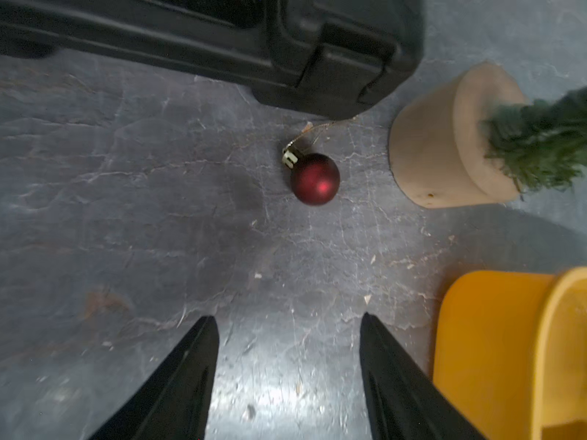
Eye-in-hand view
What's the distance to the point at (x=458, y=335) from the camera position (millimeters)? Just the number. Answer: 171
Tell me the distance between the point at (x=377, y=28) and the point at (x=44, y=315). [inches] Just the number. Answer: 7.0
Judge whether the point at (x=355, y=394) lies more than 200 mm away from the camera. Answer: No
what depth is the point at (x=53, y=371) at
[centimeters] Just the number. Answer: 10.1
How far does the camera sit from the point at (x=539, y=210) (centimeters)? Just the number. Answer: 25.1
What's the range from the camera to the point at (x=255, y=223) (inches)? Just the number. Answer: 5.5
